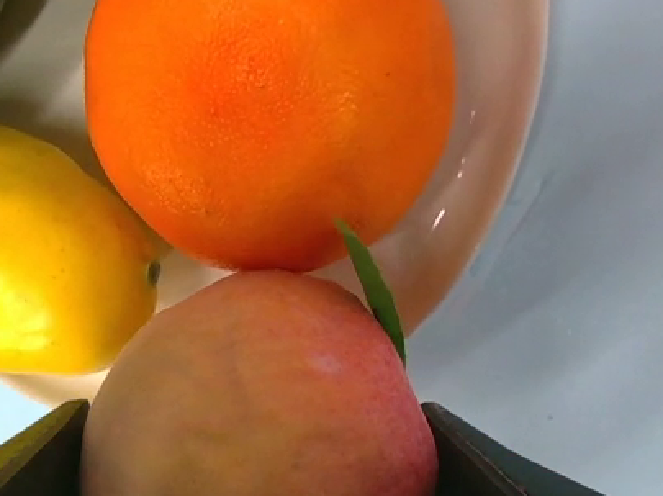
How far forward along the gripper's axis does the plate @ (498, 143) sit relative to the gripper's fingertips? Answer in meters. Number only.
0.050
From the wrist camera view, how far is the peach-coloured fruit @ (261, 470) from the fingertips? Answer in meters. Number only.
0.047
